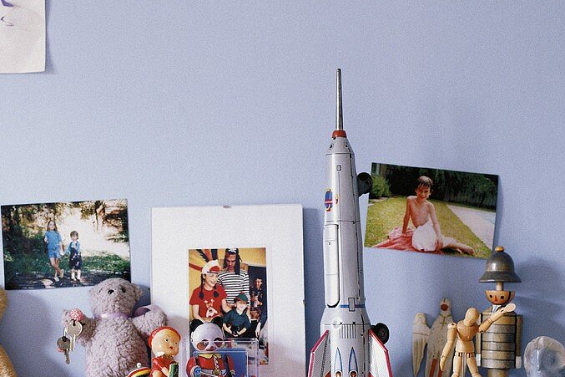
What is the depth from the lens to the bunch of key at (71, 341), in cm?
119.5
